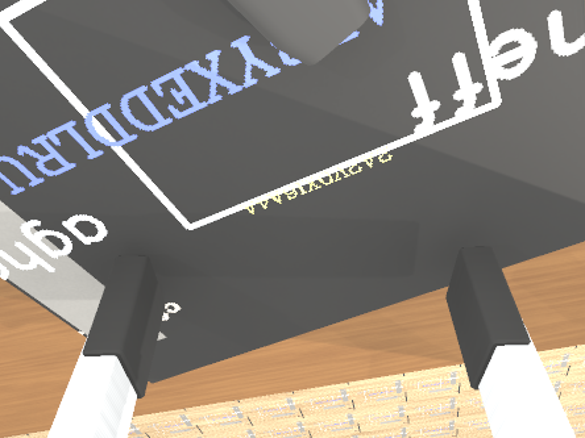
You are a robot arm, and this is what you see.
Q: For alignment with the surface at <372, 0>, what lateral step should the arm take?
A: right by 12 millimeters
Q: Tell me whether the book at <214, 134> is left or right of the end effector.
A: left
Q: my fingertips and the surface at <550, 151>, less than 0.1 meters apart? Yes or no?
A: yes
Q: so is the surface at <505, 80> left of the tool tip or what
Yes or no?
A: no
